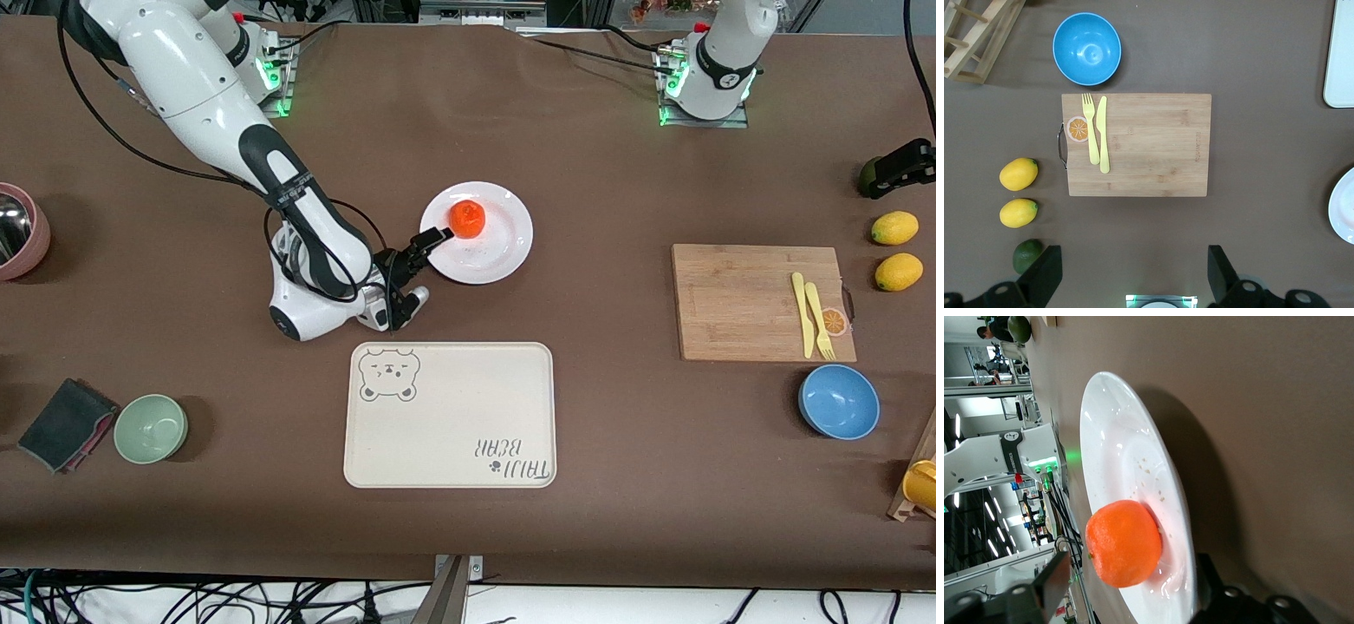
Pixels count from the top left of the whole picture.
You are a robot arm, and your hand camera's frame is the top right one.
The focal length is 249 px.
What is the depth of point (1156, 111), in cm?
54.5
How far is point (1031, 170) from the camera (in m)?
0.552
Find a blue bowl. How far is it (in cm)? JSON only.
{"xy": [1086, 48], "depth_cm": 51.9}
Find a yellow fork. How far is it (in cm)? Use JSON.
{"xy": [1090, 131], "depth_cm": 54.8}
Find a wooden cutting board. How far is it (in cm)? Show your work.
Pixel: (1149, 147)
Endpoints: (1067, 144), (1208, 144)
Apparent size = 1208 − 1067 = 141 px
Physical size ≈ 32.0 cm
Distance = focal length × physical size ÷ apparent size = 249 × 32.0 ÷ 141 = 56.5 cm
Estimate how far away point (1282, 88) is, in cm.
54.6
